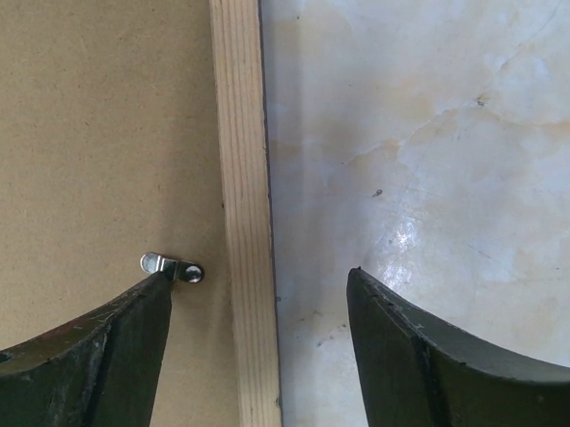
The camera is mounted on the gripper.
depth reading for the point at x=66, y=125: 0.14 meters
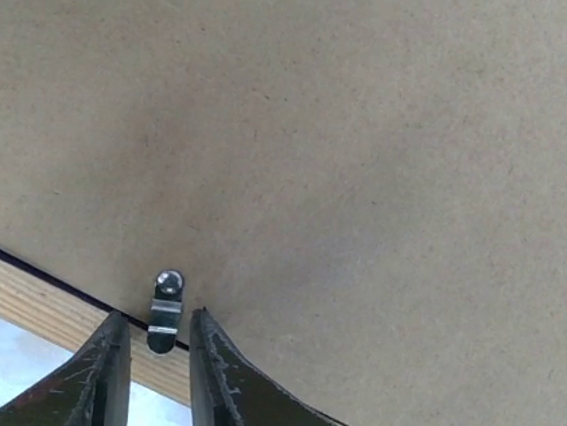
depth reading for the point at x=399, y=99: 0.15 meters
